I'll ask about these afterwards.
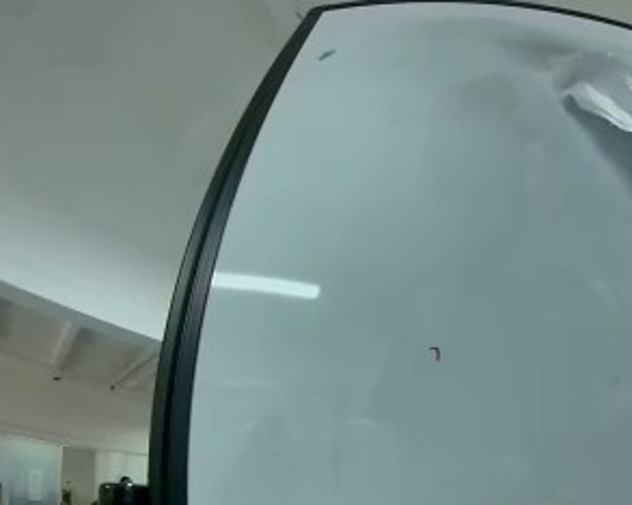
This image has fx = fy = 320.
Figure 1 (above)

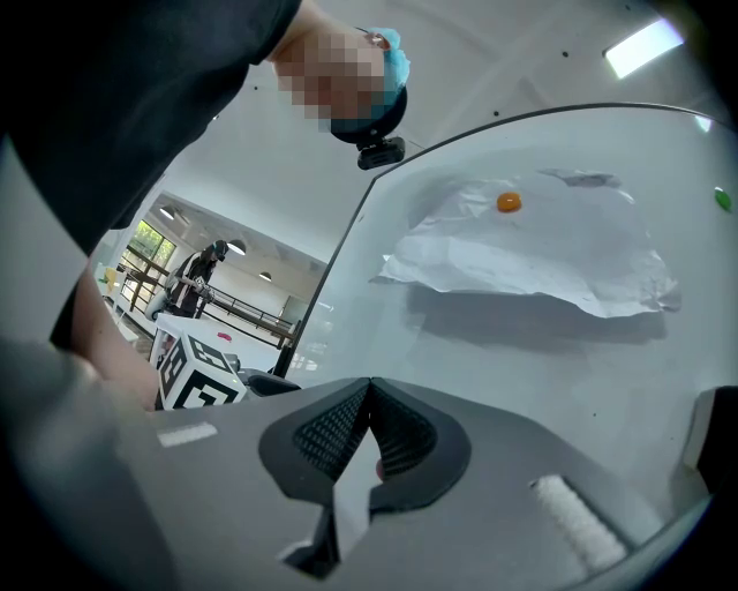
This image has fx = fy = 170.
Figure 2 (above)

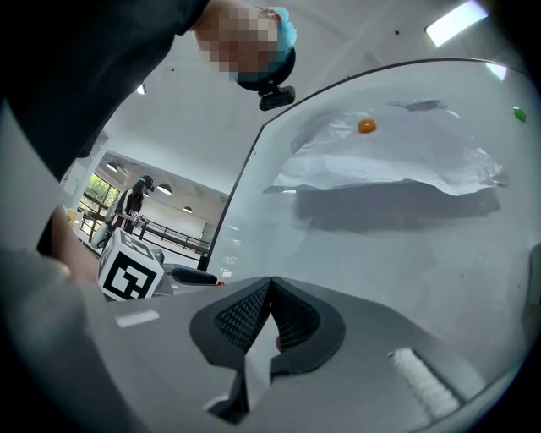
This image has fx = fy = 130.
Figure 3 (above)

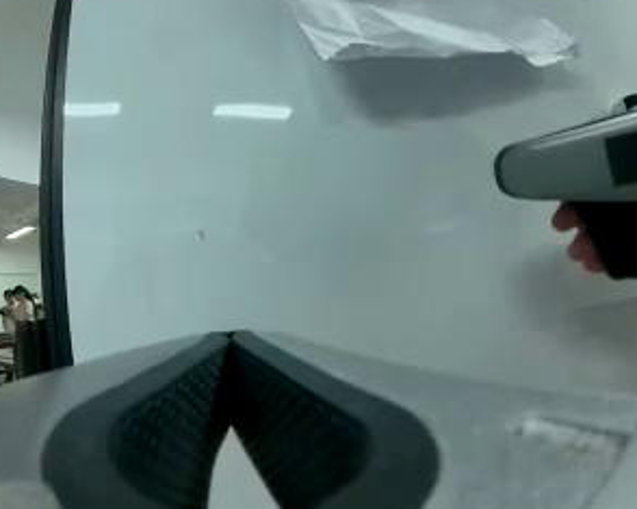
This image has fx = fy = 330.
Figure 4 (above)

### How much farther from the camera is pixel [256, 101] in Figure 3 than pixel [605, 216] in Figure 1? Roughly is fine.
174 centimeters

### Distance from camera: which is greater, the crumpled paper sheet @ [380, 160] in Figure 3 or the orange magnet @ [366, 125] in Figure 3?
the orange magnet

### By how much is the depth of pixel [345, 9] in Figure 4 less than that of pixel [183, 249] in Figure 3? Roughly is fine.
314 centimeters

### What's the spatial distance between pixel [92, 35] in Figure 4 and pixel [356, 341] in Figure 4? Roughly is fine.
~34 centimeters

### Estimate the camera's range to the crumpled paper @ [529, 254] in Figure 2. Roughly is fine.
~13 centimeters

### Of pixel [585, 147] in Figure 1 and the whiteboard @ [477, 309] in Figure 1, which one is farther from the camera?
pixel [585, 147] in Figure 1

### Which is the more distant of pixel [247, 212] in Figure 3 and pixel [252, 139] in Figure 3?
pixel [252, 139] in Figure 3

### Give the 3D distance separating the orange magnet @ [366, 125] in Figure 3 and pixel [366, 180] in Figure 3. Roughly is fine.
~13 centimeters

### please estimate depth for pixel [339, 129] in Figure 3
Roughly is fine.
~19 centimeters

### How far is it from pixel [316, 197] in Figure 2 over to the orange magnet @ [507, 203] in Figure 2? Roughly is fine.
~308 centimeters

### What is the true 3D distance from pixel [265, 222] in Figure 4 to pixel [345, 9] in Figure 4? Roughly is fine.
~19 centimeters

